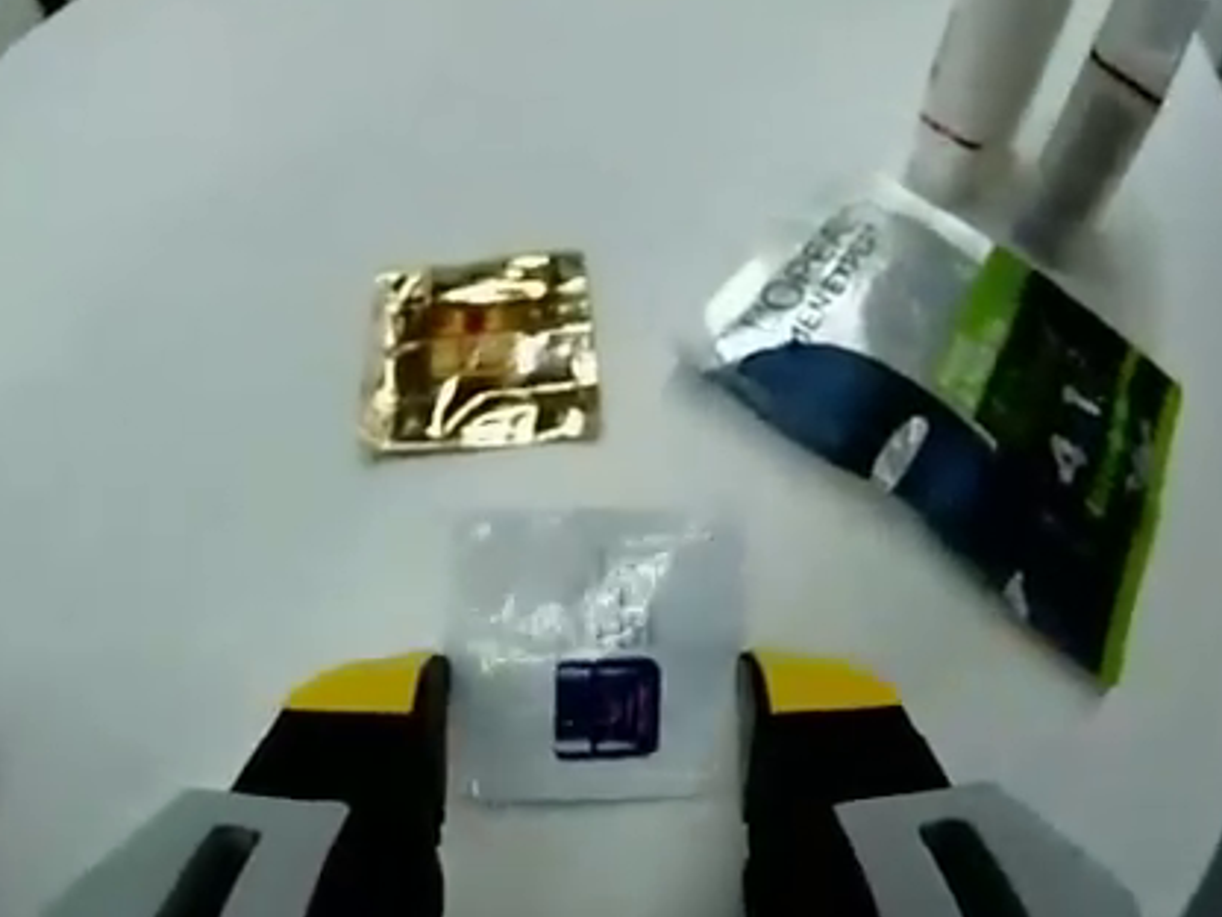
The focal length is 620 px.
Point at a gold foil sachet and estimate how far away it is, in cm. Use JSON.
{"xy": [486, 351], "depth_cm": 17.1}
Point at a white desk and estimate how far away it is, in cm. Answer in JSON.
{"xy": [163, 201], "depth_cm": 22.2}
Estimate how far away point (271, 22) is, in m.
0.319
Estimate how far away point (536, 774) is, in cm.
11.3
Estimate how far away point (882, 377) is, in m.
0.157
